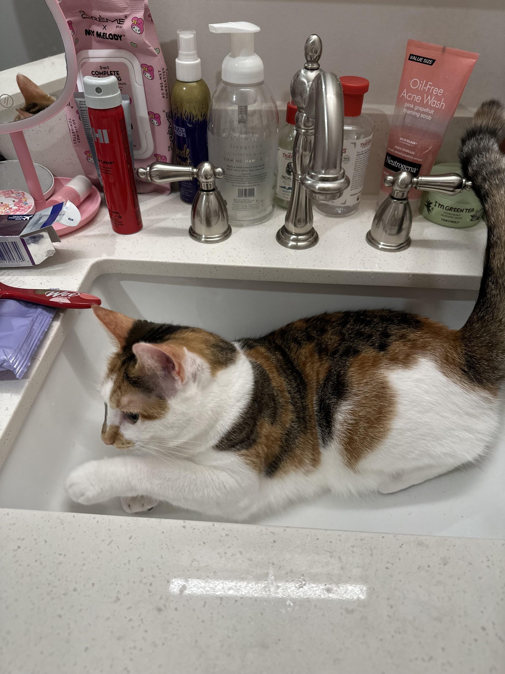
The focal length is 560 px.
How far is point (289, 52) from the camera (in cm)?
63.1
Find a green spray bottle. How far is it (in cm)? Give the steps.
Pixel: (189, 110)
Opposite edges: (188, 30), (190, 203)
Size in the image = sqrt((190 - 188)**2 + (203 - 30)**2) = 173 px
Real size ~ 19.3 cm
Depth = focal length * real size / size in the image = 560 * 19.3 / 173 = 62.5 cm
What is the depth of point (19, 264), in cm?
59.5
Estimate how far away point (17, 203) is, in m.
0.632
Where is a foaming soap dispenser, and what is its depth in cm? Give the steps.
Pixel: (243, 128)
Opposite edges: (239, 21), (249, 223)
Size in the image = sqrt((249 - 239)**2 + (223 - 21)**2) = 202 px
Real size ~ 22.3 cm
Depth = focal length * real size / size in the image = 560 * 22.3 / 202 = 61.8 cm
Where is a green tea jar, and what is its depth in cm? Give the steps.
Pixel: (451, 204)
Opposite edges: (431, 171), (471, 226)
Size in the image = sqrt((471 - 431)**2 + (226 - 171)**2) = 68 px
Real size ~ 8.1 cm
Depth = focal length * real size / size in the image = 560 * 8.1 / 68 = 66.7 cm
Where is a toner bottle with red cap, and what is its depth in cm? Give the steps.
Pixel: (351, 147)
Opposite edges: (342, 216), (359, 77)
Size in the image = sqrt((359 - 342)**2 + (216 - 77)**2) = 140 px
Real size ~ 15.8 cm
Depth = focal length * real size / size in the image = 560 * 15.8 / 140 = 63.2 cm
